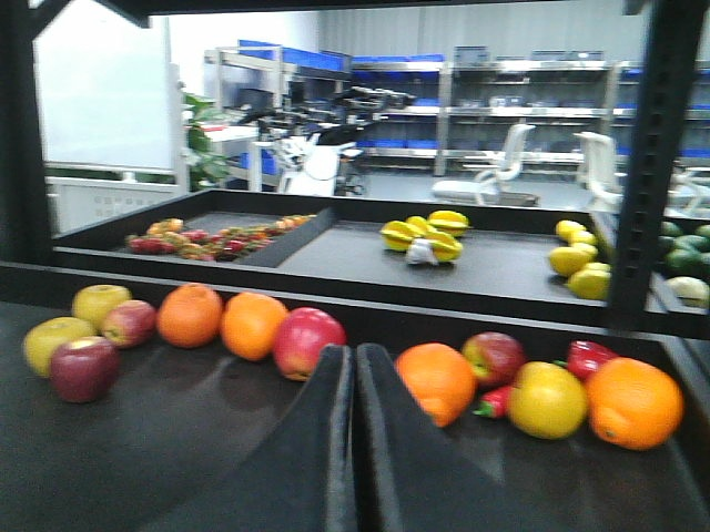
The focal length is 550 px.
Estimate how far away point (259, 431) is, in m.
0.619
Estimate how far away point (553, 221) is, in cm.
147.5
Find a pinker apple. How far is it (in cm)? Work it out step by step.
Position in the image: (129, 321)
Edge pixels: (114, 307), (147, 339)
Apparent size = √((147 − 114)² + (339 − 307)²) = 46 px
Actual size ≈ 6.7 cm
Distance = focal length × actual size / apparent size = 550 × 6.7 / 46 = 80.1 cm
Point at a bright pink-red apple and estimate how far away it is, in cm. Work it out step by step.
Position in the image: (306, 329)
Edge pixels: (277, 365), (330, 316)
Apparent size = √((330 − 277)² + (365 − 316)²) = 72 px
Actual size ≈ 9.2 cm
Distance = focal length × actual size / apparent size = 550 × 9.2 / 72 = 70.3 cm
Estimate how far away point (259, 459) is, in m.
0.075
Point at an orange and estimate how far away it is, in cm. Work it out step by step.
Position in the image: (635, 398)
Edge pixels: (617, 445), (647, 364)
Apparent size = √((647 − 617)² + (445 − 364)²) = 86 px
Actual size ≈ 9.3 cm
Distance = focal length × actual size / apparent size = 550 × 9.3 / 86 = 59.5 cm
